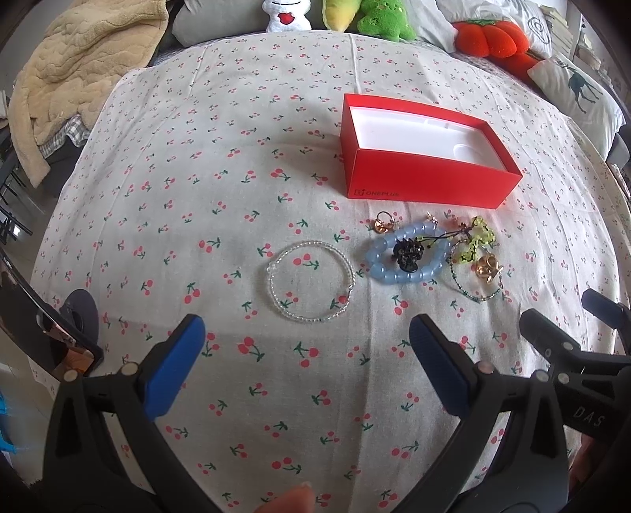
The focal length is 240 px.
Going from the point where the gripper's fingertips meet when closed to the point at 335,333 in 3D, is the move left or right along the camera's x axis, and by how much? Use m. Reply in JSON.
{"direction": "right", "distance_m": 0.020}

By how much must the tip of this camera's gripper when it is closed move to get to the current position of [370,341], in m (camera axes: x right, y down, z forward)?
(0.044, 0.026, 0.017)

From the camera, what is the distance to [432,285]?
16.9 centimetres

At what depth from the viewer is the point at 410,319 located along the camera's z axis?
0.510 feet

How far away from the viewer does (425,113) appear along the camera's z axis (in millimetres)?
206

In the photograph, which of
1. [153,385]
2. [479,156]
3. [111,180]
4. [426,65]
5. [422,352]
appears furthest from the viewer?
[426,65]

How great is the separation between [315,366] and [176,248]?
14.5 centimetres

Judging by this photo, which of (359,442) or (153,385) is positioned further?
(359,442)

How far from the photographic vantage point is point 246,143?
0.791ft

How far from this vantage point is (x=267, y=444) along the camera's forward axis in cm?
11.6

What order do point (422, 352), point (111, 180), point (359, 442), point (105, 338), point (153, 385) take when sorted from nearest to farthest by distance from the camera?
point (153, 385), point (422, 352), point (359, 442), point (105, 338), point (111, 180)

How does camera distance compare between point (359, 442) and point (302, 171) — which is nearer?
point (359, 442)

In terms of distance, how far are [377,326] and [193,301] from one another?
0.135 m

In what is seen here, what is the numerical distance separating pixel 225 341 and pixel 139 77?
0.641 metres

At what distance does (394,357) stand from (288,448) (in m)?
0.092

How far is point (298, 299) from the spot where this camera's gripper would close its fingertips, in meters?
0.037

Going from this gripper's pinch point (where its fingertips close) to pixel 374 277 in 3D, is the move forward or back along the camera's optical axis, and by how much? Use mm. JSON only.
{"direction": "forward", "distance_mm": 44}

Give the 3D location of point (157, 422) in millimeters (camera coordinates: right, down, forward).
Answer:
(-107, 126, 118)

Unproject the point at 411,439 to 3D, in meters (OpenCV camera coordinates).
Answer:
(0.070, 0.124, 0.111)

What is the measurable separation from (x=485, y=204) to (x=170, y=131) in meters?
0.401

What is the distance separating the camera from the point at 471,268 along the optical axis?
0.174 m

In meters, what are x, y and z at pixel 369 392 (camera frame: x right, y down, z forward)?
(0.041, 0.090, 0.130)

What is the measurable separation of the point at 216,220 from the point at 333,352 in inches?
5.53

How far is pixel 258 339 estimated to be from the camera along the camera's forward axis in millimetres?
151

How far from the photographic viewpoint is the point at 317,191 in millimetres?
208

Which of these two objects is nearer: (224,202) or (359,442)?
(359,442)

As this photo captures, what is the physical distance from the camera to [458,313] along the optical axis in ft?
0.506
